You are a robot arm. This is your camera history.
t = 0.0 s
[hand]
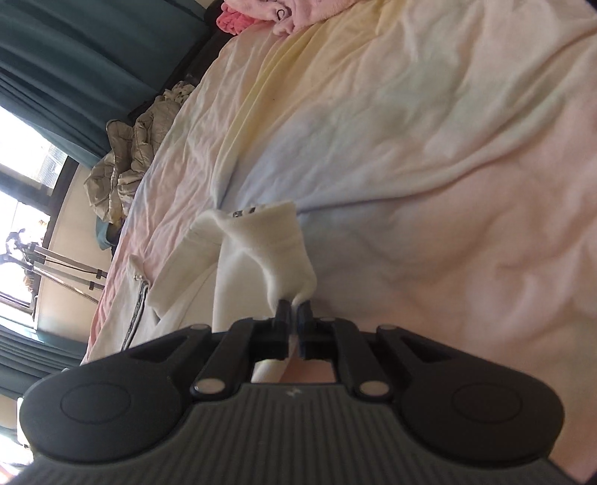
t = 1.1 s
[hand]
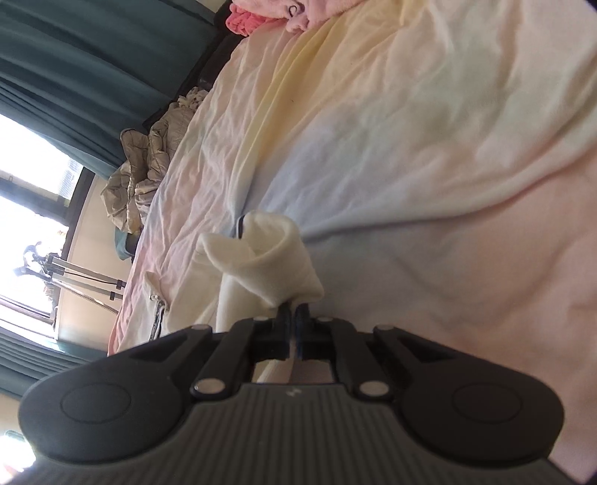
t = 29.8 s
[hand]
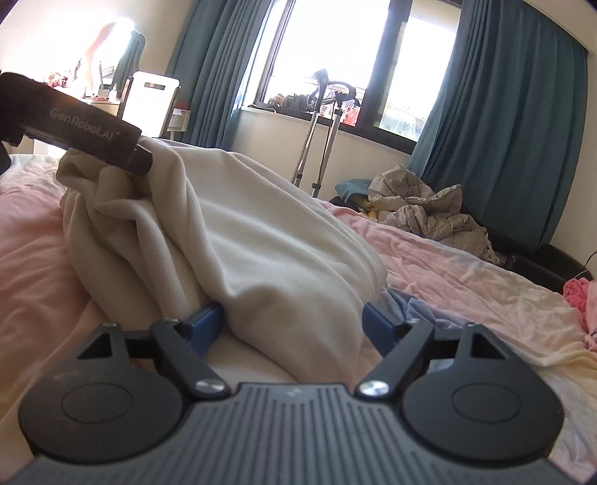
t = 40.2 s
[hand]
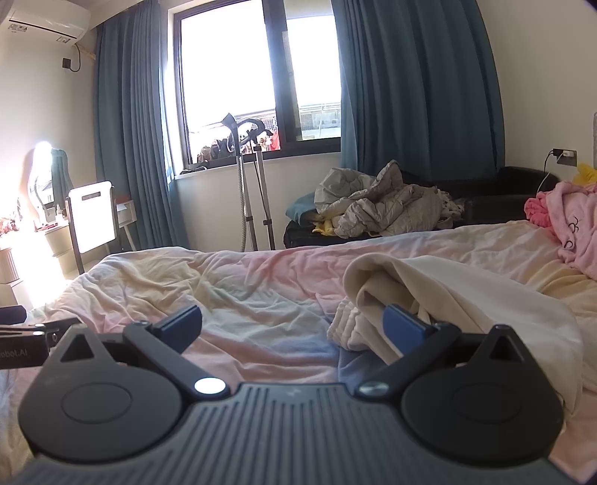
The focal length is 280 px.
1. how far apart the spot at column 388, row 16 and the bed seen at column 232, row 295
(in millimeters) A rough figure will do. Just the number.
1950
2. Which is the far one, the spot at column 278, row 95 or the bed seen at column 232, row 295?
spot at column 278, row 95
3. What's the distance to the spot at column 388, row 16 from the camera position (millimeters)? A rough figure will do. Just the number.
1336
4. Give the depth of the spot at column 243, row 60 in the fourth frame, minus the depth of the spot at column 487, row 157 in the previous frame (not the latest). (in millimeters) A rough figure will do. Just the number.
371
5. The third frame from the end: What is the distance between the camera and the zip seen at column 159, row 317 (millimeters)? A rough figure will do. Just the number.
349
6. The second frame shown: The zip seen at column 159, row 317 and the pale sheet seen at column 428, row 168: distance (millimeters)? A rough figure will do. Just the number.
368
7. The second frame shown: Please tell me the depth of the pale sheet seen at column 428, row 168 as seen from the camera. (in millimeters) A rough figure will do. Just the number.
150
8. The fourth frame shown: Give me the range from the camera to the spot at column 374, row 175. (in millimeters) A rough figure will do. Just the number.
1645
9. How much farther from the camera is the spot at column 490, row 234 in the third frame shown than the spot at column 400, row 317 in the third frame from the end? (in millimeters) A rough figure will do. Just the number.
1317
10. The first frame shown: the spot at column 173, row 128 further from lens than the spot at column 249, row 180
yes
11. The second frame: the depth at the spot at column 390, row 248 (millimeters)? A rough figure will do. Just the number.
156
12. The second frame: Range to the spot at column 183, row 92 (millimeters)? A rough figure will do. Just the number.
1359
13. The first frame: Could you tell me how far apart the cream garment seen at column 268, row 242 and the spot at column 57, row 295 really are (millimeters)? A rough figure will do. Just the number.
1936
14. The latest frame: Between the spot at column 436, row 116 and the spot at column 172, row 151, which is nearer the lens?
spot at column 436, row 116
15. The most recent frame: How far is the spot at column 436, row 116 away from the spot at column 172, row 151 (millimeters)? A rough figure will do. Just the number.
1858
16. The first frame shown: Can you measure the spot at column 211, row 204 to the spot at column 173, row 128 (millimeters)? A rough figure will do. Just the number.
347
